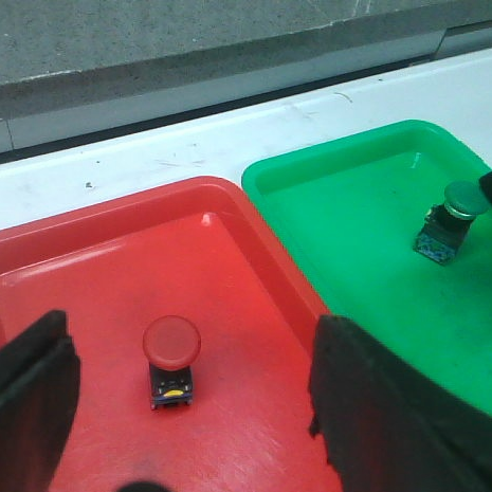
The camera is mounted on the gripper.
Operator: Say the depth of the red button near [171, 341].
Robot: about 0.337 meters
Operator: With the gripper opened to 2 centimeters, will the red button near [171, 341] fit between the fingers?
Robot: no
